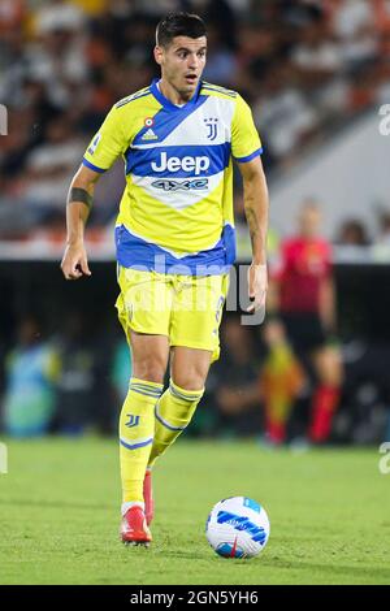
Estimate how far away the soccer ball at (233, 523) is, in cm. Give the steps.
Opposite edges: (205, 528), (270, 528)
Actual size ≈ 28.1 cm
Size in pixels = 270 - 205 = 65 px
Focal length ≈ 1360 px
Distance from the camera = focal length · actual size / size in pixels = 1360 · 28.1 / 65 = 587.9 cm
